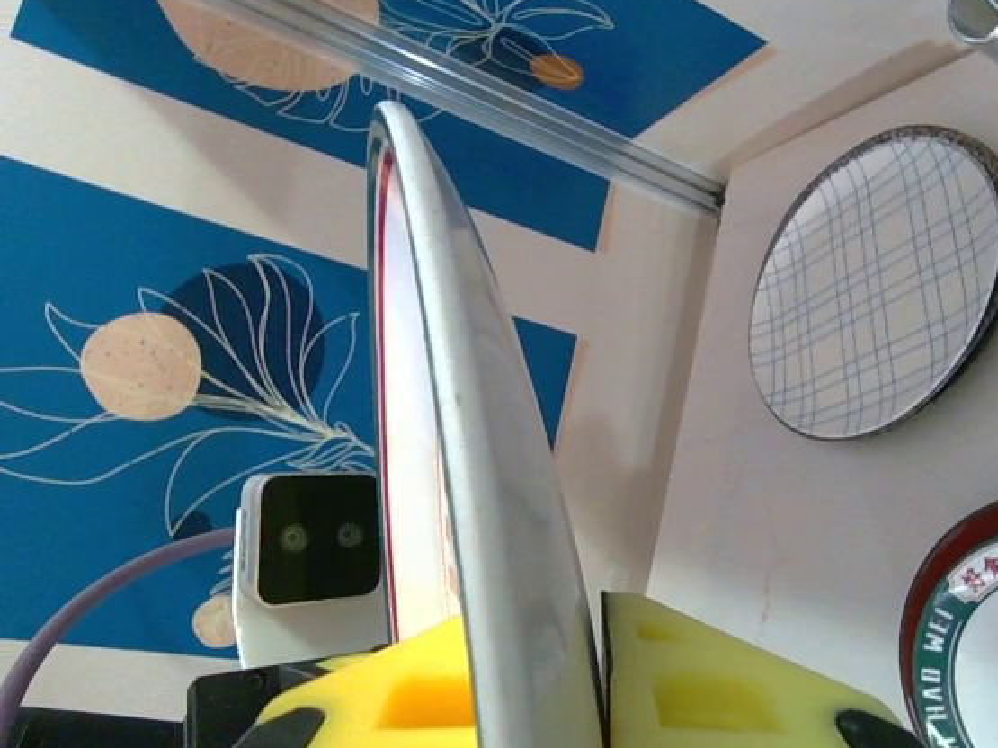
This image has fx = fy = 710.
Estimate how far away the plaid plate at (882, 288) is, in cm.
55.1
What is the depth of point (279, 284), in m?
0.72
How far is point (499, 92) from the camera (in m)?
0.81
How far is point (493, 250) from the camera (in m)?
0.83
